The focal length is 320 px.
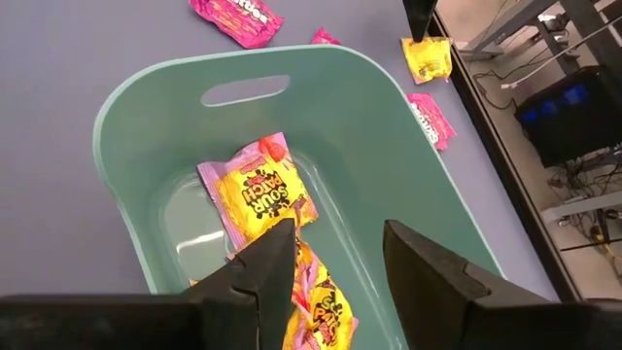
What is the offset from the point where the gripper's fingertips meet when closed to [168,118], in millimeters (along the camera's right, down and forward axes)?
(-95, -52, 71)

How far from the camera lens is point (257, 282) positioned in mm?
62

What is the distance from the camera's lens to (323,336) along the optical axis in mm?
230

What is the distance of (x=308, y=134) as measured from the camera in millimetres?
278

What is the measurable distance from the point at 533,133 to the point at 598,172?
0.57 m

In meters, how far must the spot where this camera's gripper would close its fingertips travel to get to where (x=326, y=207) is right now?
0.18

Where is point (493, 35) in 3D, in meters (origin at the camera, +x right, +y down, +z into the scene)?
(1.208, -0.945, 2.093)

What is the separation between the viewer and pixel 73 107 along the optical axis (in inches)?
9.34

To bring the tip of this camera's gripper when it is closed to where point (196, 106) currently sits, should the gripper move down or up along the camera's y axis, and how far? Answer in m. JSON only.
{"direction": "up", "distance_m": 0.060}

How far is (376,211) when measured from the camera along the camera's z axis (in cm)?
26.7

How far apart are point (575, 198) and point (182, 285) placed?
107.22 inches

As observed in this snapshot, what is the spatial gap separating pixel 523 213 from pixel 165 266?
1.445 ft

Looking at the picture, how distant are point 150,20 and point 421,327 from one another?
1.091ft

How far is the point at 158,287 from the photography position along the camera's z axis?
156 mm

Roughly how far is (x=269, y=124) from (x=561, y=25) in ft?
9.50

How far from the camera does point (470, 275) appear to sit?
0.221 feet

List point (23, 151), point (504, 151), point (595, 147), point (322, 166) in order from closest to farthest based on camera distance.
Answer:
1. point (23, 151)
2. point (322, 166)
3. point (504, 151)
4. point (595, 147)

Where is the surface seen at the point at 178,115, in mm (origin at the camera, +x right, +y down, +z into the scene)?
(-80, -36, 185)

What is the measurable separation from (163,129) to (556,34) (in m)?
2.89

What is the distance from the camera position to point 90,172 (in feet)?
0.75

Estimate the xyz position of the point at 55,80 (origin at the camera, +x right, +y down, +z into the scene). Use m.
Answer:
(-0.198, -0.074, 0.239)

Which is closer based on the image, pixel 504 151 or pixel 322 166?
pixel 322 166

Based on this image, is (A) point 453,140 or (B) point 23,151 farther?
(A) point 453,140

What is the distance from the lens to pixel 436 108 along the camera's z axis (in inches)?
16.83

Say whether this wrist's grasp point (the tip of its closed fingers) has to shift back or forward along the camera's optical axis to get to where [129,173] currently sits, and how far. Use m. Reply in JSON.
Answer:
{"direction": "forward", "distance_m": 0.059}

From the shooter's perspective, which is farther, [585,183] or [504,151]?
[585,183]

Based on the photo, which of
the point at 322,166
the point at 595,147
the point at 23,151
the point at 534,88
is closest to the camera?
the point at 23,151
